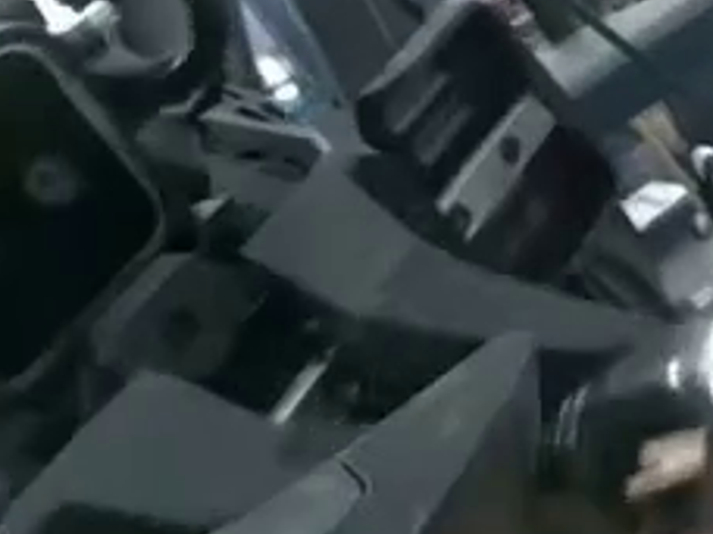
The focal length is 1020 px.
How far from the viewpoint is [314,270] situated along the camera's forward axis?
0.532 feet

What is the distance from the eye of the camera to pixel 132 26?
1.084 feet

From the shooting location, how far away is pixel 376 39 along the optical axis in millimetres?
413

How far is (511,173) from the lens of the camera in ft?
0.73

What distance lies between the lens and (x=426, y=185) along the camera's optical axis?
0.708ft

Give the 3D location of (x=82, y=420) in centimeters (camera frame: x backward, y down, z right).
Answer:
(-17.0, 2.3, -3.9)

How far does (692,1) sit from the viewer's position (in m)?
0.86

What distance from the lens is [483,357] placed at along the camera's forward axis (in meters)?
0.10

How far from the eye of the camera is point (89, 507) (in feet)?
0.49

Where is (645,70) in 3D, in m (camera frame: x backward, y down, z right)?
(-0.830, -0.167, 0.244)

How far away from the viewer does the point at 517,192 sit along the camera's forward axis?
0.22 m
